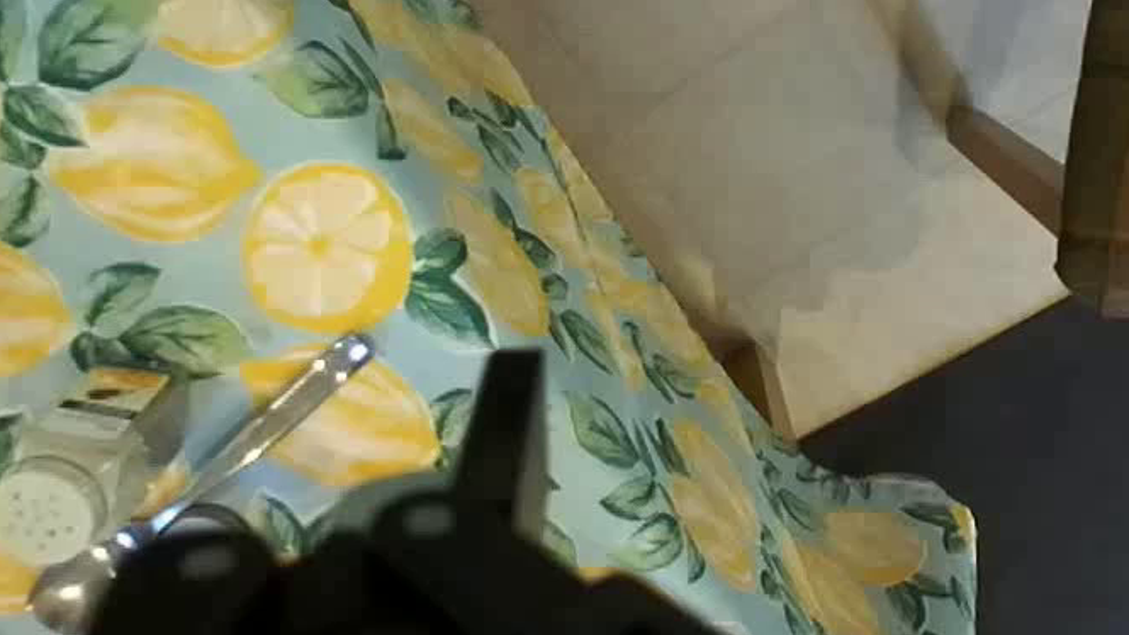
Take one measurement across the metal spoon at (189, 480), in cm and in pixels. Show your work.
Actual span ≈ 19.5 cm
Edge pixels: (39, 622), (341, 338)
Span in the image = √((341 − 39)² + (622 − 338)²) = 415 px
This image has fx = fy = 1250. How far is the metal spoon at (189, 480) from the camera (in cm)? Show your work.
Distance from the camera = focal length × actual span / span in the image = 1250 × 19.5 / 415 = 58.7 cm
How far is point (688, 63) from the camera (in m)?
1.27
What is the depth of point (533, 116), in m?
0.81
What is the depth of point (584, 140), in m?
1.29
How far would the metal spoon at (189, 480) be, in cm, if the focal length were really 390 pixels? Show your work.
Distance from the camera = focal length × actual span / span in the image = 390 × 19.5 / 415 = 18.3 cm
